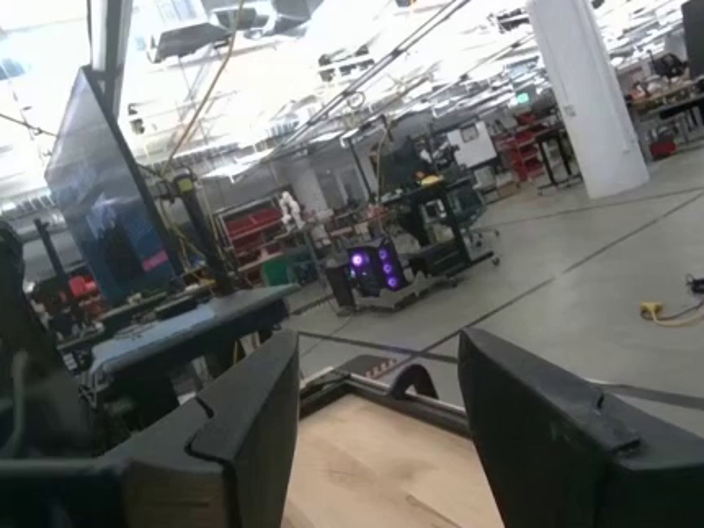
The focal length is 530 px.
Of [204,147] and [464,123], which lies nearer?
[204,147]

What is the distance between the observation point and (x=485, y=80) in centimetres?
581.7

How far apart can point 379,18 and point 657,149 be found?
3424mm

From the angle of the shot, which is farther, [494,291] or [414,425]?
[494,291]

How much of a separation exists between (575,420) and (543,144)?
647.3 centimetres

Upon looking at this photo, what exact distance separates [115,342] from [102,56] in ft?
6.969

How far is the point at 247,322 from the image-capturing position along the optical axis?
3.928 ft

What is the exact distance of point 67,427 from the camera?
40.9cm

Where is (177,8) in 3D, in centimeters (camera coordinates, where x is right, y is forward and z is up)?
(-124.0, 365.2, 180.7)

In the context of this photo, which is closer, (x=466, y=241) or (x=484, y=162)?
(x=466, y=241)

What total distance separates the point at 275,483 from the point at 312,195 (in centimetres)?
547.9

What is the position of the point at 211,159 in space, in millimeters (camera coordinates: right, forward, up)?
(-1395, 5170, 1037)

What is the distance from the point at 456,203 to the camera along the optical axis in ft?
16.607

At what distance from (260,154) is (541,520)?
5.487 meters

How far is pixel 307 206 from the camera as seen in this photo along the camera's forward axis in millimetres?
5482

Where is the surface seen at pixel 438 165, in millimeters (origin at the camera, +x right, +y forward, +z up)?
(818, 5080, 937)

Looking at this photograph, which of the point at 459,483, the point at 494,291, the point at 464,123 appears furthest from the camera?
the point at 464,123

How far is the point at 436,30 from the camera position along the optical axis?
552.2 centimetres

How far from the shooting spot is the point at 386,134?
561.3 centimetres

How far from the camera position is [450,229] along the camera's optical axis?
5024 mm

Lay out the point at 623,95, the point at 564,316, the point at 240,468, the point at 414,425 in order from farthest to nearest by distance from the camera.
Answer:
the point at 623,95 → the point at 564,316 → the point at 414,425 → the point at 240,468

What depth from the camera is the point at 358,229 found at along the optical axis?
537.8 centimetres

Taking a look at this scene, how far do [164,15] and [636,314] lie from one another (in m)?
3.558
